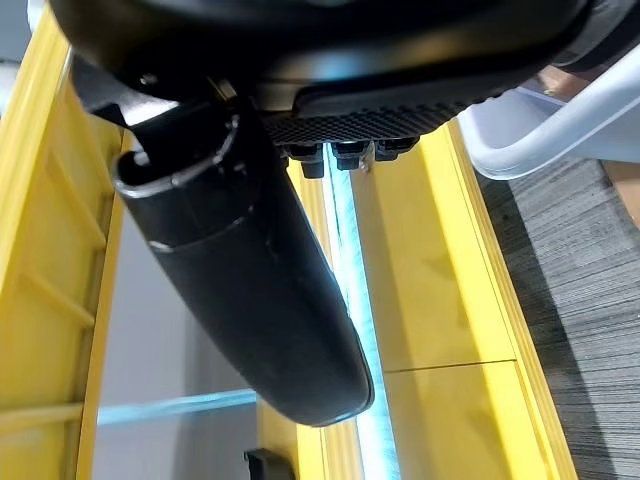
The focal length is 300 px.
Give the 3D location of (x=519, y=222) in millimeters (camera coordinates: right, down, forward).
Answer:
(493, -66, 745)

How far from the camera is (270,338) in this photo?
0.242 ft

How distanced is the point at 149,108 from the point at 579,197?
82.1 cm

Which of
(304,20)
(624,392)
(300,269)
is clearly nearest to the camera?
(304,20)

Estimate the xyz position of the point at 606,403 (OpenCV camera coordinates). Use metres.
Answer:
(0.544, 0.294, 0.563)

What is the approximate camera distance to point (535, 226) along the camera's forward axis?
70.9 centimetres

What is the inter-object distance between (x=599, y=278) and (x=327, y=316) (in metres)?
0.750

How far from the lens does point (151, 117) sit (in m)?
0.049

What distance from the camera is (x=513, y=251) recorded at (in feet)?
2.470

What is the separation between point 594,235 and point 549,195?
13.0cm

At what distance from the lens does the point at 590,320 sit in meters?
0.596

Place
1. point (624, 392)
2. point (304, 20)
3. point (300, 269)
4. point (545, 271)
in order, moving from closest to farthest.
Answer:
point (304, 20) < point (300, 269) < point (624, 392) < point (545, 271)

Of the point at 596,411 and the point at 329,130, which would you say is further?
the point at 596,411

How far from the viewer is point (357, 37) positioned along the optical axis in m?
0.045

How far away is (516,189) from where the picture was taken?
759 mm

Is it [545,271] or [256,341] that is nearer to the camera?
[256,341]

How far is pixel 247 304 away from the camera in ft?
0.220

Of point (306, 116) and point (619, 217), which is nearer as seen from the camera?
point (306, 116)

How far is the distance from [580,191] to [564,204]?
3.8 cm

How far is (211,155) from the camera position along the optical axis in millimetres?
52

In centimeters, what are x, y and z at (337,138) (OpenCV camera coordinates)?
(0.5, -2.9, 7.8)

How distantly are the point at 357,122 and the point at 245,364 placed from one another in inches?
2.54

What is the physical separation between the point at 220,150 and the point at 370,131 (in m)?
0.038
